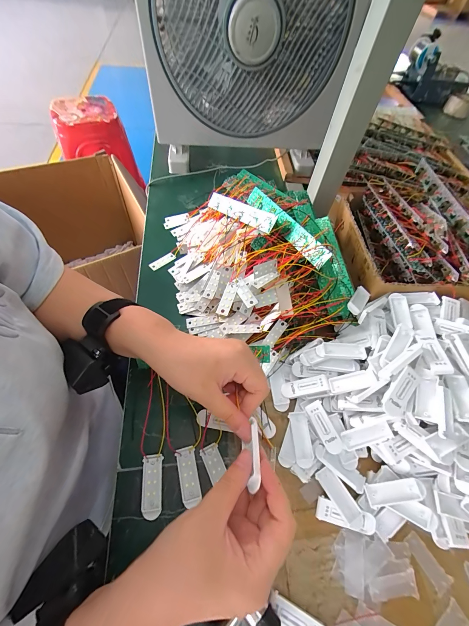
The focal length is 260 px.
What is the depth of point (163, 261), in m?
0.451
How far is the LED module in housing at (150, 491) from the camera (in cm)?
28.5
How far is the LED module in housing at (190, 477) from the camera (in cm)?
29.2
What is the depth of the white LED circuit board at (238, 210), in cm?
42.9
